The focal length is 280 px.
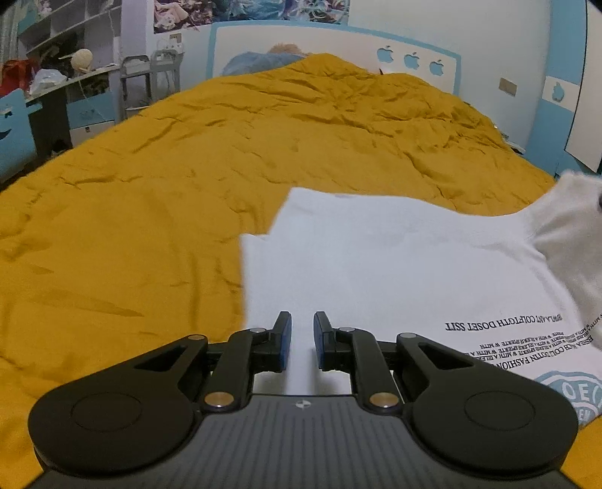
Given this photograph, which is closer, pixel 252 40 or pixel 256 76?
pixel 256 76

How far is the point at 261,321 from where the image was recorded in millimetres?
195

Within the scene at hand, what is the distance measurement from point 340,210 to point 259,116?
0.627 meters

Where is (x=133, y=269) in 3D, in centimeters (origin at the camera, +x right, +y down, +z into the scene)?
(-16.0, 1.9, 22.8)

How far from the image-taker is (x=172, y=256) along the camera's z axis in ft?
0.818

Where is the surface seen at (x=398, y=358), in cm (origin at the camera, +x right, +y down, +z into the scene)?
(3.4, 3.9, 9.1)

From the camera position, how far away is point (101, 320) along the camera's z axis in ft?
0.586

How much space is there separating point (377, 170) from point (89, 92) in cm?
181.5

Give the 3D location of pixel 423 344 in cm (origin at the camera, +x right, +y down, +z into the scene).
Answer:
(4.2, 3.3, 8.9)

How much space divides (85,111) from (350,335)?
2011 mm

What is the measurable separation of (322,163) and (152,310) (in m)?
0.386

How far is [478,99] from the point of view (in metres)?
1.503

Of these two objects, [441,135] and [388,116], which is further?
[388,116]

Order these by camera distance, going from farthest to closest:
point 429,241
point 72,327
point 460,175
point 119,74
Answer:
point 119,74, point 460,175, point 429,241, point 72,327

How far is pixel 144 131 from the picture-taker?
0.560 meters

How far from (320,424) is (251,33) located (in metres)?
1.903

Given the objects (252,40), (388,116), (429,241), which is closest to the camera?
(429,241)

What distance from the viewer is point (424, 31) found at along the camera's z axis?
1.272 metres

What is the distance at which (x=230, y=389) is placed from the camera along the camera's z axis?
0.210ft

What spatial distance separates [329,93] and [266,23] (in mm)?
839

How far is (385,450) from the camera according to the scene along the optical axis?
0.044 m

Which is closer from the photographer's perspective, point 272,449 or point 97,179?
point 272,449

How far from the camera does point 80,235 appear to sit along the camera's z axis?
0.840 ft
